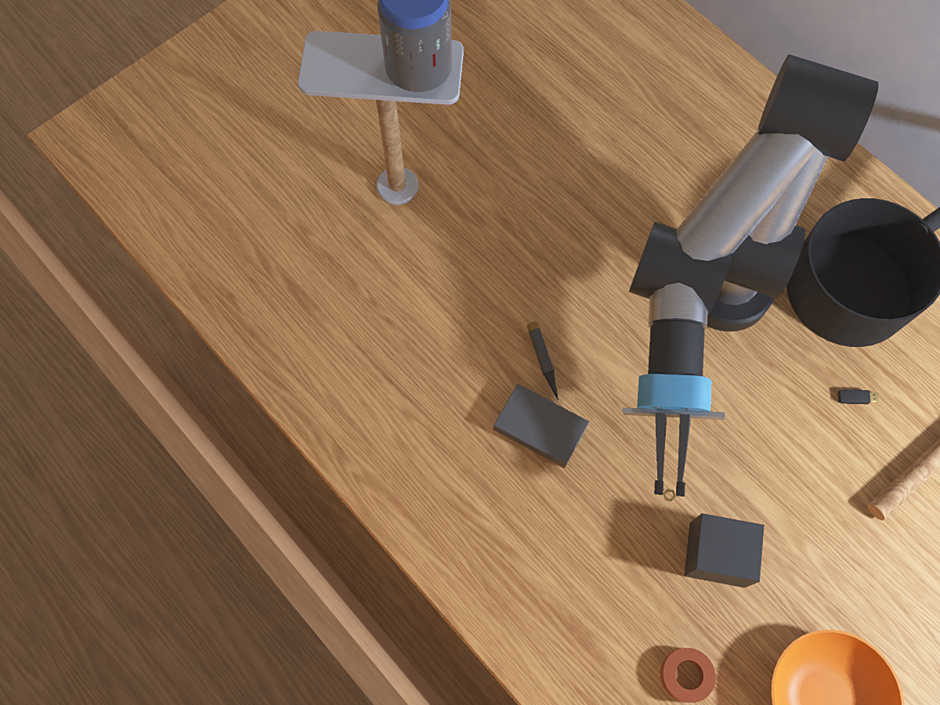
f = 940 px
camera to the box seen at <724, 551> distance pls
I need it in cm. 107.0 centimetres.
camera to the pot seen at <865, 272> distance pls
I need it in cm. 125.8 centimetres.
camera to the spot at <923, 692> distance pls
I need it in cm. 107.7 centimetres.
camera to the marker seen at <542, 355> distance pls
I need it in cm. 120.3 centimetres.
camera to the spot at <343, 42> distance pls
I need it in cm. 106.6 centimetres.
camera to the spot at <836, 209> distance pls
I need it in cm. 119.7 centimetres.
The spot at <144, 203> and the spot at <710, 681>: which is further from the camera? The spot at <144, 203>.
